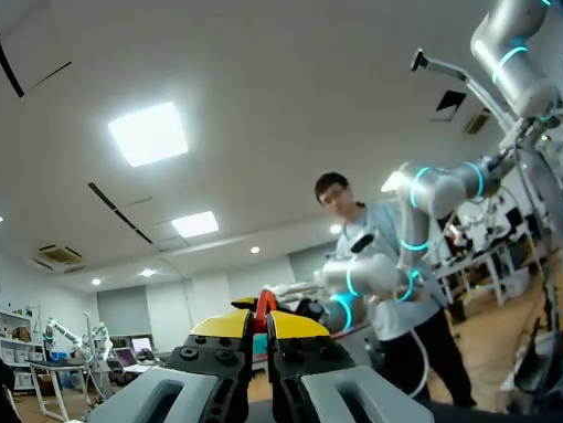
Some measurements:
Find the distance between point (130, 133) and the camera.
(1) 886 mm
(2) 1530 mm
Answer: 2
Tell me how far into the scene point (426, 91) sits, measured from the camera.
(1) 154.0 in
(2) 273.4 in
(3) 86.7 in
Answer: 3
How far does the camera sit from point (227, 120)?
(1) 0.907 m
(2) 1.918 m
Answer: 2
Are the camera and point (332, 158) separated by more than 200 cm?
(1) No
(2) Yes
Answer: 2
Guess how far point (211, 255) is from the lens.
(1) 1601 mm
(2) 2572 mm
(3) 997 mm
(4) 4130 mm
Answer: 4
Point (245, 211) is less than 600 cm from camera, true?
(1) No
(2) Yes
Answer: 2
